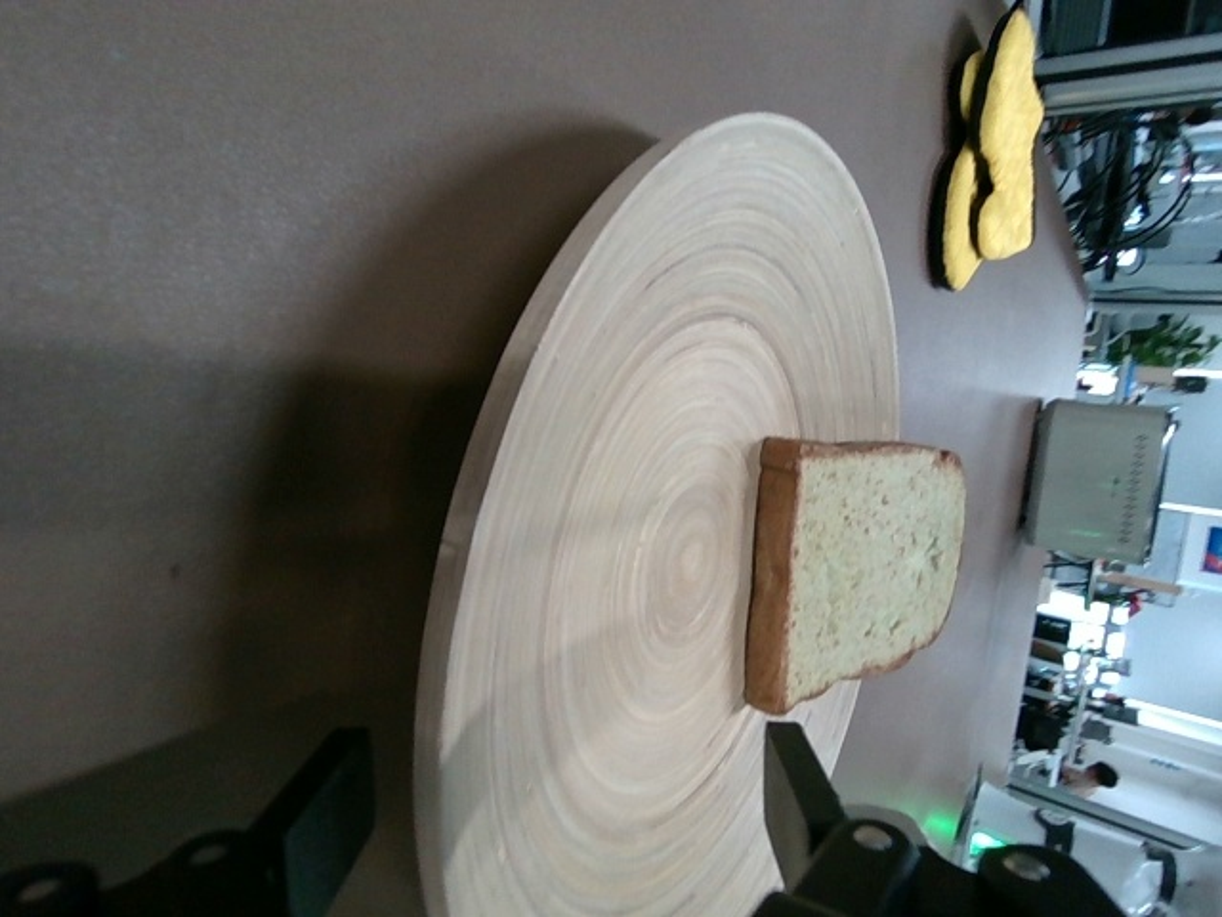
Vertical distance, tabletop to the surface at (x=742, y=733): 2 cm
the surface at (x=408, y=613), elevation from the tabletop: 0 cm
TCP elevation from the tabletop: 5 cm
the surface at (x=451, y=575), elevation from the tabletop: 4 cm
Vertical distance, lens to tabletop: 14 cm
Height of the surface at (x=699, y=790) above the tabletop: 2 cm
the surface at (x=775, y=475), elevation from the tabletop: 2 cm
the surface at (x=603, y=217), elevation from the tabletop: 4 cm
